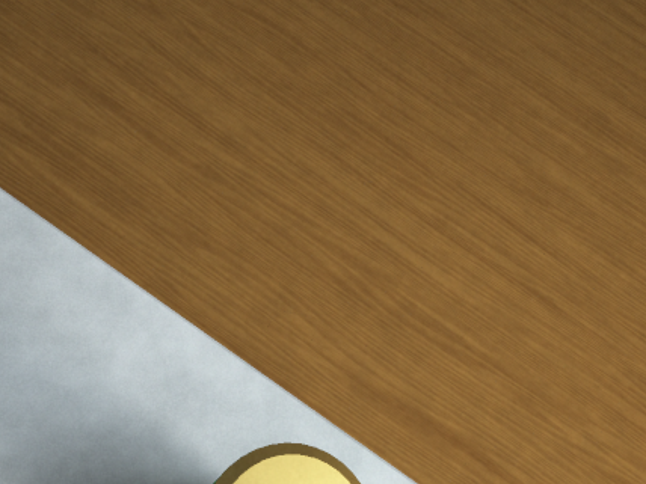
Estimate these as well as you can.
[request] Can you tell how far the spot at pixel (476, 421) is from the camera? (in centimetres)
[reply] Maybe 120.6 cm.
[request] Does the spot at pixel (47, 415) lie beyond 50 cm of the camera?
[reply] No
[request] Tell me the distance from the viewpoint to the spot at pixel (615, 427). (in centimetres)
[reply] Looks like 128.0 cm.
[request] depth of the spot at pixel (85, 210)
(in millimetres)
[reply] Roughly 1190 mm.
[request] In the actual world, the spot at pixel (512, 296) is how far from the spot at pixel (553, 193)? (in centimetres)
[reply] I'd say 32.2 cm.
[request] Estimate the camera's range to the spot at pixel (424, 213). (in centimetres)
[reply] About 139.7 cm from the camera.
